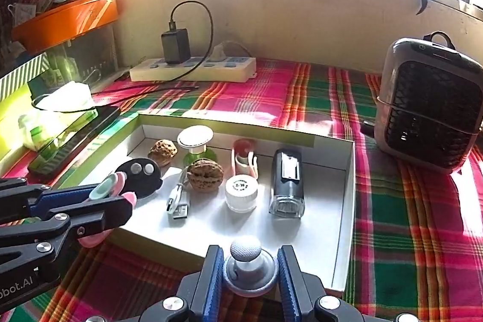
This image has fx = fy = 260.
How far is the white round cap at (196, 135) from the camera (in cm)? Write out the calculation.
Physical span ≈ 3.5 cm
Opposite edges: (177, 141), (212, 132)
Span in the image = √((212 - 177)² + (141 - 132)²) = 36 px
Distance from the camera = focal length × physical span / span in the image = 260 × 3.5 / 36 = 25.3 cm
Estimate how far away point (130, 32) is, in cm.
52.3
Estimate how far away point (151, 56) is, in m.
0.56
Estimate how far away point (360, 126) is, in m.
0.31
